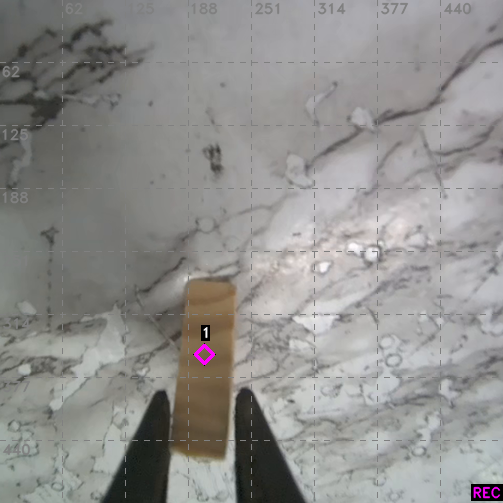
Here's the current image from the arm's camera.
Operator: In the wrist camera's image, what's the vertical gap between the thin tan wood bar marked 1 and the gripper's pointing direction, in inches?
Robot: In the gripper's frame, the thin tan wood bar marked 1 sits relative to its pointing line, up or down, at 0.6 inches up.
